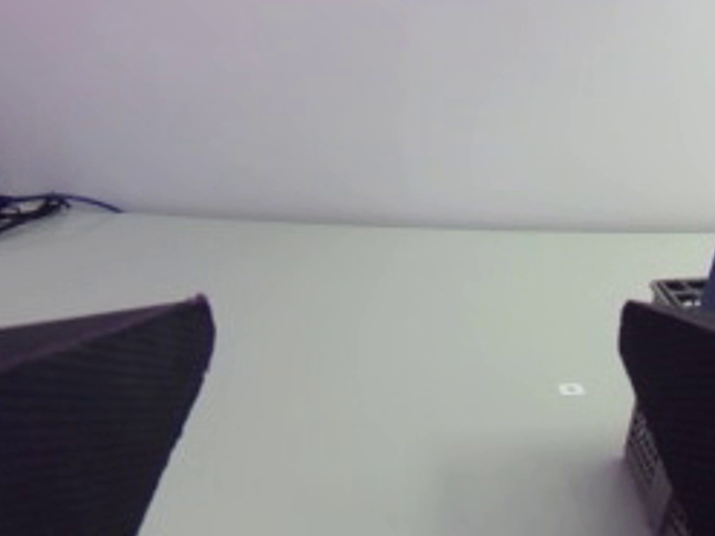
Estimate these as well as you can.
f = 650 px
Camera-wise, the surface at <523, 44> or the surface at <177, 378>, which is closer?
the surface at <177, 378>
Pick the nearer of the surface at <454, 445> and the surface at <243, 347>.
the surface at <454, 445>
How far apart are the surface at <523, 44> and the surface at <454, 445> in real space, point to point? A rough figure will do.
51 cm
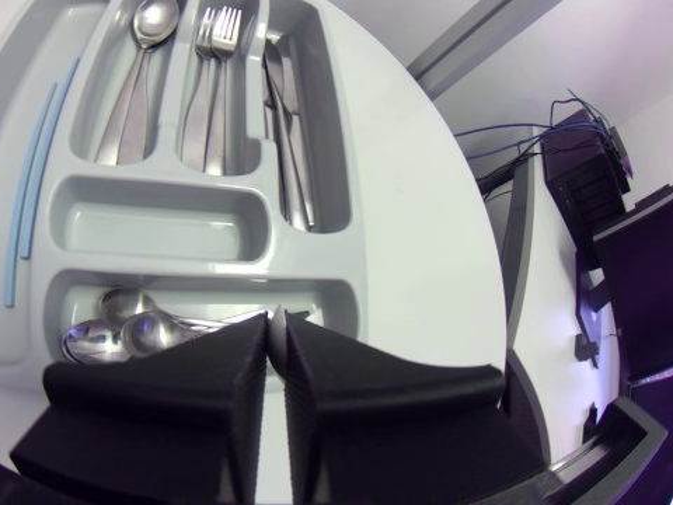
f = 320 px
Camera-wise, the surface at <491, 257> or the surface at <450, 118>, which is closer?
the surface at <491, 257>
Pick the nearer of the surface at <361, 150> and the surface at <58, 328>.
the surface at <58, 328>
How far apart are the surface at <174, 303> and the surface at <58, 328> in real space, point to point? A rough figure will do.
7 cm
